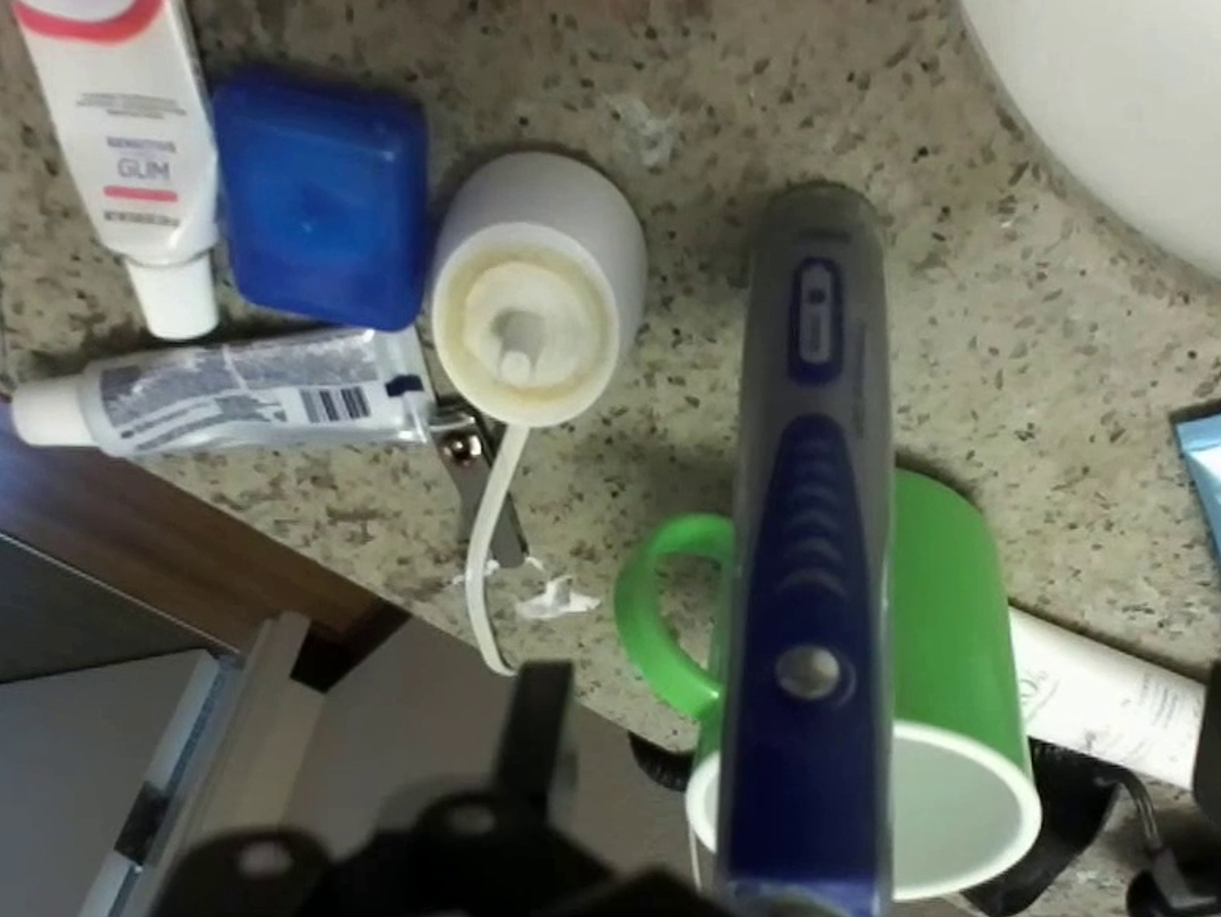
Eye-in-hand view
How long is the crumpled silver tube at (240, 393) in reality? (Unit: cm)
10.2

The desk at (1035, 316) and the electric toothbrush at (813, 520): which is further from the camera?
desk

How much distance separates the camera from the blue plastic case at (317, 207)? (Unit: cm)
23.6

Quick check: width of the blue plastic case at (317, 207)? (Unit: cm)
4.2

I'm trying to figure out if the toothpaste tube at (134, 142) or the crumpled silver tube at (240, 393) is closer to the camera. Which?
toothpaste tube

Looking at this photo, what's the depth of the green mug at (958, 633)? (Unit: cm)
25.5

